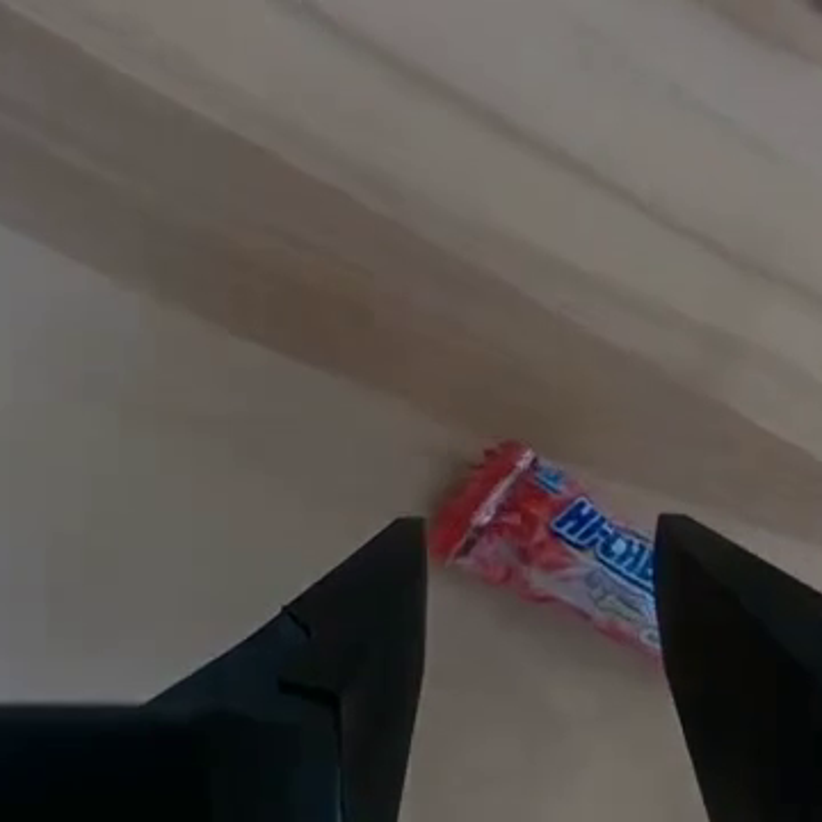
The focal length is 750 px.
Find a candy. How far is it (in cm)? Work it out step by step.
Position in the image: (521, 528)
Opposite edges: (538, 602), (586, 493)
Apparent span = sqrt((586 - 538)^2 + (602 - 493)^2) = 119 px
Actual span: about 2.1 cm
Depth = focal length * actual span / apparent span = 750 * 2.1 / 119 = 13.2 cm
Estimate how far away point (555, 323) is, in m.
0.130
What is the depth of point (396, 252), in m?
0.122
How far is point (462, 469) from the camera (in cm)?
12.9
